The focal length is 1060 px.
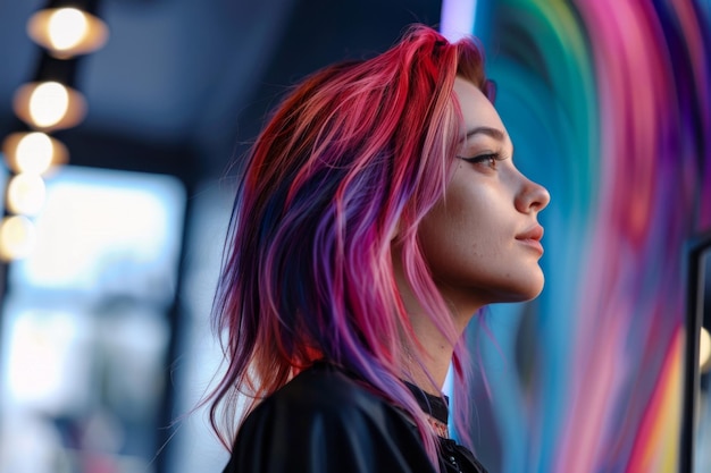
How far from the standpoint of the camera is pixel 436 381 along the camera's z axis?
1.37 meters

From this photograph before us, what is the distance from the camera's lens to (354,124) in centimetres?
135

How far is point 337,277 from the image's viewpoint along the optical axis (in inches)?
49.0

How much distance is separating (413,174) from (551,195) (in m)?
0.56

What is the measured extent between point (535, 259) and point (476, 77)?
1.08 ft

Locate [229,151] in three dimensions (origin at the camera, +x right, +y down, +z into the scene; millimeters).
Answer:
(-613, -416, 5188)

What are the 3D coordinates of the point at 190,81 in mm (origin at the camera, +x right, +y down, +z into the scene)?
(-873, -822, 5613)

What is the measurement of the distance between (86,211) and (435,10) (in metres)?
4.33

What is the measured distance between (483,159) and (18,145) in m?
4.05

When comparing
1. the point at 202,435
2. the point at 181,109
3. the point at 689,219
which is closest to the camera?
the point at 689,219

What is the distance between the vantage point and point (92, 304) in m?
6.16

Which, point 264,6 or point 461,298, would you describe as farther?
point 264,6

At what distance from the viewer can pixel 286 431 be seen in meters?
1.15

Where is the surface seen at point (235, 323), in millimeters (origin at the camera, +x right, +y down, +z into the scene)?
(-159, 116, 1414)

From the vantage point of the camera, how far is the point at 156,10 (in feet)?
15.9

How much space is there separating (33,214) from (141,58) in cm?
122

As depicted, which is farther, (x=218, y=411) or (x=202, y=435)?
(x=202, y=435)

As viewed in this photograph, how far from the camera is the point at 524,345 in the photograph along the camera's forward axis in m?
1.83

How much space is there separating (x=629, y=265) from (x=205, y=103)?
4.43 metres

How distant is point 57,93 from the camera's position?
4.30 metres

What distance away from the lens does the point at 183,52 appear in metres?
5.29

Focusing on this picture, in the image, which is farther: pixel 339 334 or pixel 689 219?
pixel 689 219

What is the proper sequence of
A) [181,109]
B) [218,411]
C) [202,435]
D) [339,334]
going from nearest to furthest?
[339,334] < [218,411] < [202,435] < [181,109]
